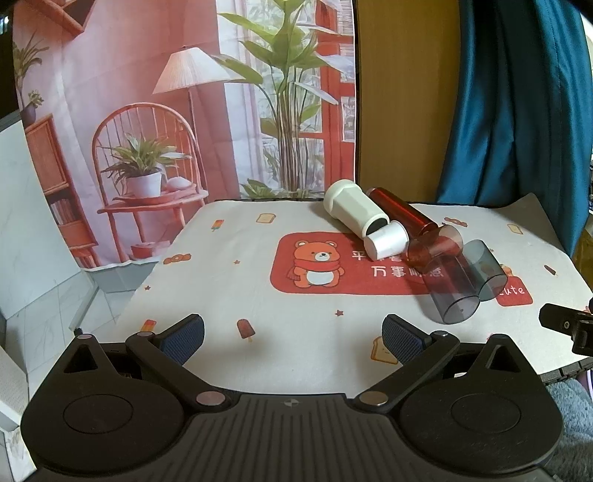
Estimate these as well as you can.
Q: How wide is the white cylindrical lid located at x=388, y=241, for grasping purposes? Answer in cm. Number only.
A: 5.4
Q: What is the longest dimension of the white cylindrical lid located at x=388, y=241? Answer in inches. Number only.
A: 3.3
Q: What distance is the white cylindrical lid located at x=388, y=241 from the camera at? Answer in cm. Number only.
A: 47.1
